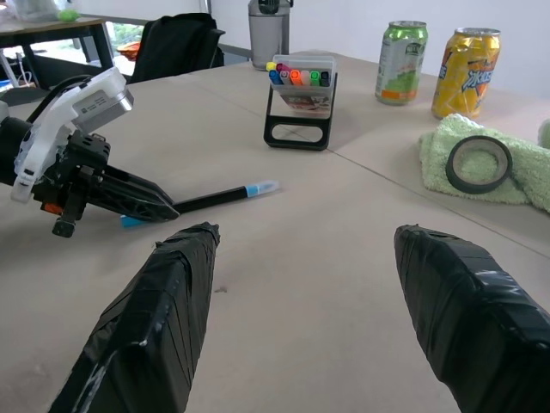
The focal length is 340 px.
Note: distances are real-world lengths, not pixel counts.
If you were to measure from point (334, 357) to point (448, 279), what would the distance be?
135 millimetres

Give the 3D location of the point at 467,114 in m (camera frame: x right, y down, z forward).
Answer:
(0.253, -0.118, 0.432)

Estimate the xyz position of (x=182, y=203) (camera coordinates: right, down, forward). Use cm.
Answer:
(-7.8, -0.3, 29.9)

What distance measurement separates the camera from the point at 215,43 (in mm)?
889

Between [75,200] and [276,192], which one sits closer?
[75,200]

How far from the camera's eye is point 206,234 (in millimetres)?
95

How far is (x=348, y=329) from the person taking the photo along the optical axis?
0.201 metres

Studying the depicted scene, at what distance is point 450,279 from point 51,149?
0.240 m

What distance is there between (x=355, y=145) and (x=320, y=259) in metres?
0.197

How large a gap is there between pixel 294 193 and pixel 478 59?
0.287m

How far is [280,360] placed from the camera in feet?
0.616

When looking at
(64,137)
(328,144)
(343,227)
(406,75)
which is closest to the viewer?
(64,137)

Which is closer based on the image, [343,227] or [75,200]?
[75,200]

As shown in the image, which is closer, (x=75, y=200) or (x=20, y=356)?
(x=20, y=356)

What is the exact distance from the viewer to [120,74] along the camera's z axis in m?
0.233

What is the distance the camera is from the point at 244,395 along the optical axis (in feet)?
0.567

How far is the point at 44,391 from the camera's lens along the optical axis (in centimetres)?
18.0

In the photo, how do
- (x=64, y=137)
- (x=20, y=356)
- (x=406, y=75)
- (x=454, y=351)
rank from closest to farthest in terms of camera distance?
(x=454, y=351) < (x=20, y=356) < (x=64, y=137) < (x=406, y=75)

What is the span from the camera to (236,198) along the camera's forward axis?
310 mm

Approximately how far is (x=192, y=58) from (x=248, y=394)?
93.2 cm

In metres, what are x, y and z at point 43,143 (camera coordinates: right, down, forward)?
(-0.146, -0.041, 0.216)

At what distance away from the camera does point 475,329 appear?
6.2 cm

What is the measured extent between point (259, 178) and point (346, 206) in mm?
93
